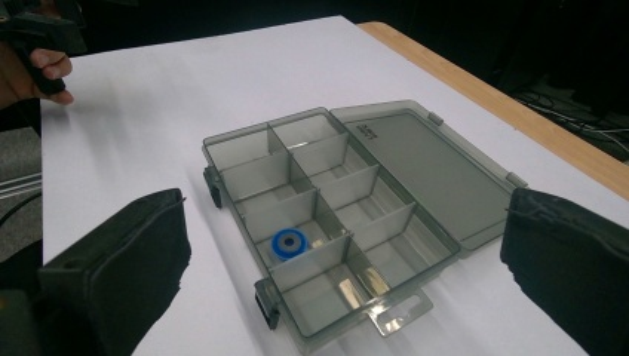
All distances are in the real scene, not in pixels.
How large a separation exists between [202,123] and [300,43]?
248 millimetres

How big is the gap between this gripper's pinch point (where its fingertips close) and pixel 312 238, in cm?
16.5

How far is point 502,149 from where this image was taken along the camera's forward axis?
0.372 meters

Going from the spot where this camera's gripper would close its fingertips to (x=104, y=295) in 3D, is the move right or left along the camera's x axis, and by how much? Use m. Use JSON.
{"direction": "left", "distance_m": 0.047}

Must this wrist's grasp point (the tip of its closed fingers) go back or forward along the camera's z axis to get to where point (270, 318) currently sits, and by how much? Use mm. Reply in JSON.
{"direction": "forward", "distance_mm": 92}

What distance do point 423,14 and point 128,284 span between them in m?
1.658

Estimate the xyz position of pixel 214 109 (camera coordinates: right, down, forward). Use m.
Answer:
(-0.120, -0.085, 0.391)

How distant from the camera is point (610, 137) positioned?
1.453 meters

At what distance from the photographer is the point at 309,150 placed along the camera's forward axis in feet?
0.971

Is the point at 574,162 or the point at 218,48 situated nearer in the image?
the point at 574,162

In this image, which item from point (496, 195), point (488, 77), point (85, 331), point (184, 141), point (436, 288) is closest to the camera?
point (85, 331)

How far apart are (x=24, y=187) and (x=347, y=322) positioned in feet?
4.873

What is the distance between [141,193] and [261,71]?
0.248 m

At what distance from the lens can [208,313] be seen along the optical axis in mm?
225

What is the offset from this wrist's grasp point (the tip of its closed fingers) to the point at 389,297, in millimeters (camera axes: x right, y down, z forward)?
(39, 66, 88)

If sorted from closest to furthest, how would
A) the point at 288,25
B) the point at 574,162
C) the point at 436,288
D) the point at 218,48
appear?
the point at 436,288 → the point at 574,162 → the point at 218,48 → the point at 288,25

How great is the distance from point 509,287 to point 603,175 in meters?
0.224

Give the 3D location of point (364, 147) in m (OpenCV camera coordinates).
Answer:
(0.047, -0.029, 0.299)

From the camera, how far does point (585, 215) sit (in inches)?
2.58

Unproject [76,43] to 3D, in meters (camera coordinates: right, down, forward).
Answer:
(-0.186, -0.106, 0.250)

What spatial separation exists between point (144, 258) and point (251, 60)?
0.461 m

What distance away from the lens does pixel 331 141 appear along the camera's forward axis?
0.995ft

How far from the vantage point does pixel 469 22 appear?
1329 mm

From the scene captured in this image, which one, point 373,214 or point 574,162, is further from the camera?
point 574,162

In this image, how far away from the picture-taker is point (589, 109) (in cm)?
157.3

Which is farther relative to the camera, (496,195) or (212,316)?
(496,195)

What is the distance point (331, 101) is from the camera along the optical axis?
418 millimetres
